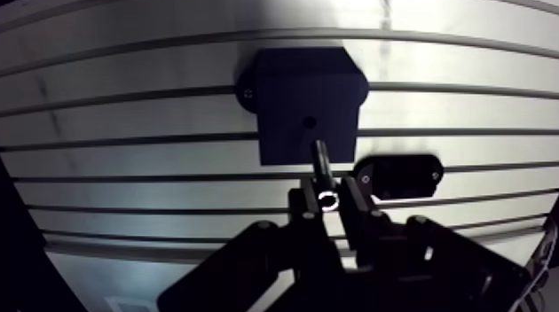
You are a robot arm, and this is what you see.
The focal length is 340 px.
nearer item, the dark-blue block seen at (x=292, y=81) vs the spot at (x=533, y=209)	The dark-blue block seen at (x=292, y=81)
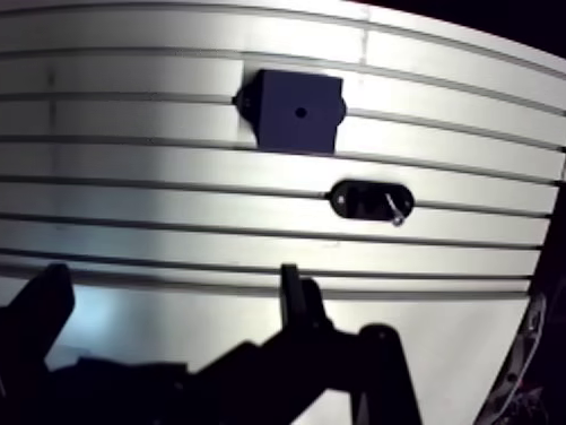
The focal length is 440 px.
nearer item, the spot at (x=393, y=276) vs the spot at (x=35, y=67)	The spot at (x=35, y=67)
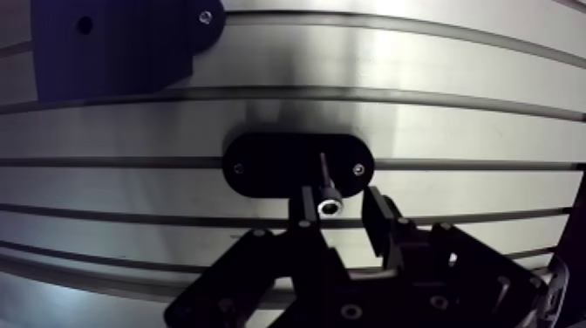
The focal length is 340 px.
nearer item, the upright bolt seen at (x=329, y=207) vs the black oval holder seen at (x=265, y=166)	The upright bolt
